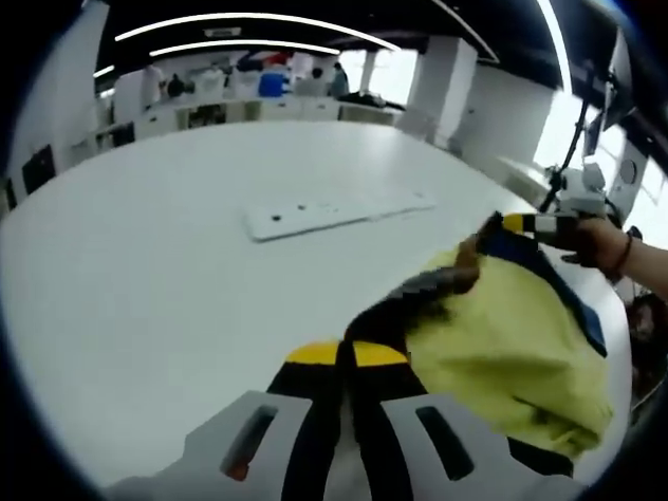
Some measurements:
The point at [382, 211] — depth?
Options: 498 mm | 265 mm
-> 265 mm
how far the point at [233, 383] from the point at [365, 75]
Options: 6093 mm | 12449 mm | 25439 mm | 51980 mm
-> 6093 mm
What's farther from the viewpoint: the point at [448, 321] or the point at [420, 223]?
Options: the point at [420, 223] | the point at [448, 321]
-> the point at [420, 223]
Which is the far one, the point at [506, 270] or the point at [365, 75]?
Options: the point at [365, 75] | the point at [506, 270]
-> the point at [365, 75]
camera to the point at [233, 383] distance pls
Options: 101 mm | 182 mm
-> 101 mm
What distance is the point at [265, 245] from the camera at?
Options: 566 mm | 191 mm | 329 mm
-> 191 mm
